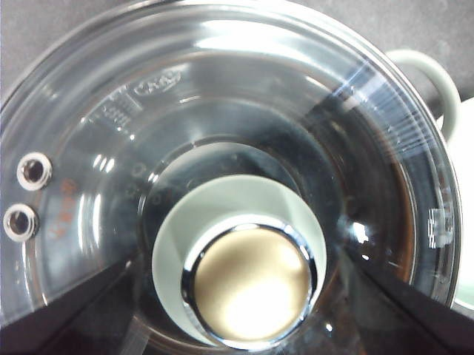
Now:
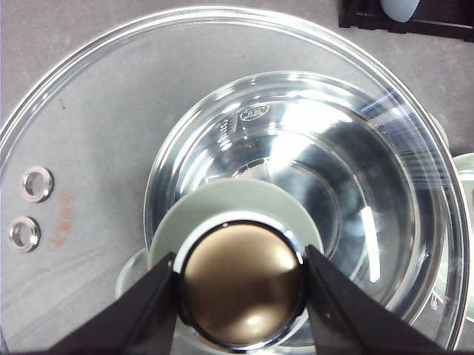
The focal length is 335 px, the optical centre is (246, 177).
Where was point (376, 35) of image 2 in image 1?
out of view
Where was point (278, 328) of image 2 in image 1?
moved
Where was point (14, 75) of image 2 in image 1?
out of view
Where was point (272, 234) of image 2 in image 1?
moved
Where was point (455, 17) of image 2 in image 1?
out of view
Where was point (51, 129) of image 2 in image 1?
out of view
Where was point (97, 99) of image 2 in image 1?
out of view
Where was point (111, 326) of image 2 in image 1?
on the gripper
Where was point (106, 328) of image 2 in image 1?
on the gripper
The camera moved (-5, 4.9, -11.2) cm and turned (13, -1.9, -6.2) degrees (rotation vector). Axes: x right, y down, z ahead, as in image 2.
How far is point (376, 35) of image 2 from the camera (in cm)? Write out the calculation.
Same point in image 1: out of view, so can't triangulate
Depth ≈ 47.2 cm
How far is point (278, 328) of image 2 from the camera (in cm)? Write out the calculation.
Same point in image 1: it moved, so can't triangulate
Depth ≈ 10.7 cm
